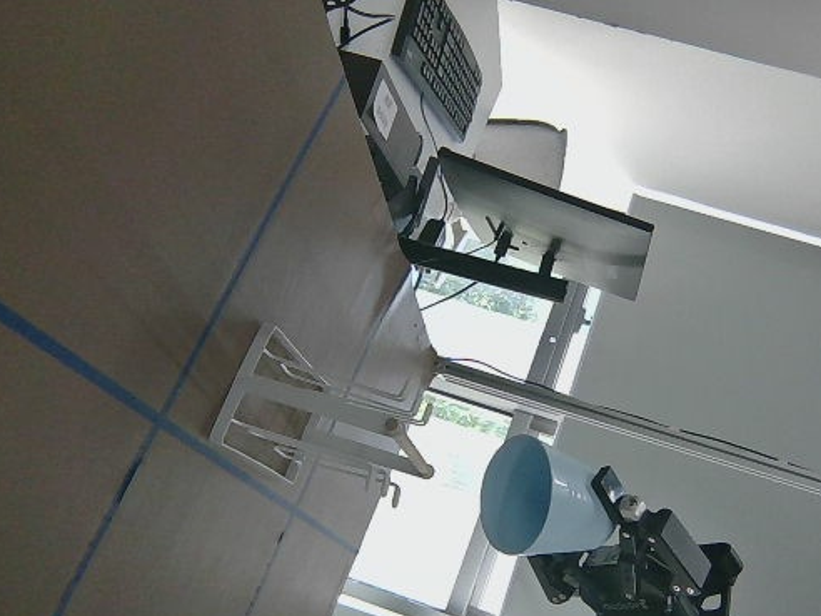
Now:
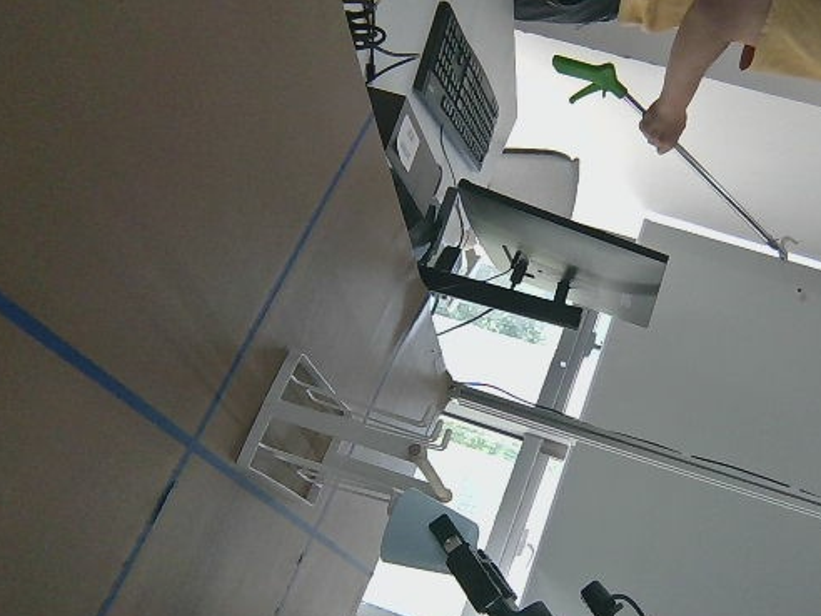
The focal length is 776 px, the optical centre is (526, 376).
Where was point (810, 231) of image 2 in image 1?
[799, 204]
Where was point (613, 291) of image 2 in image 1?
[599, 263]
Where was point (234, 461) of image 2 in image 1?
[205, 437]
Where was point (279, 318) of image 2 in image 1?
[250, 289]
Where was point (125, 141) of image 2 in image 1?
[73, 99]
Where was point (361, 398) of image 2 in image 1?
[340, 373]
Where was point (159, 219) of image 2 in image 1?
[114, 183]
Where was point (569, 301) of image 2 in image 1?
[555, 273]
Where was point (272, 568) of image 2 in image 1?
[251, 546]
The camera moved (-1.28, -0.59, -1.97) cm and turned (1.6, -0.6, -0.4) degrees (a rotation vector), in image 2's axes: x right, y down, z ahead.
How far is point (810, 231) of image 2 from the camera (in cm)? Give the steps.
Same point in image 1: (799, 204)
Lens distortion: small
Corrected for the turn = (799, 204) rotated by (-1.6, 0.6, 0.4) degrees = (808, 228)
Parallax in y = 228 - 231 = -3 px, too small to triangulate
Depth by eye ≈ 282.7 cm
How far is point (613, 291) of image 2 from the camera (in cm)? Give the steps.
Same point in image 1: (599, 263)
Lens distortion: small
Corrected for the turn = (599, 263) rotated by (-1.6, 0.6, 0.4) degrees = (608, 285)
Parallax in y = 285 - 291 = -6 px, too small to triangulate
Depth by eye ≈ 131.4 cm
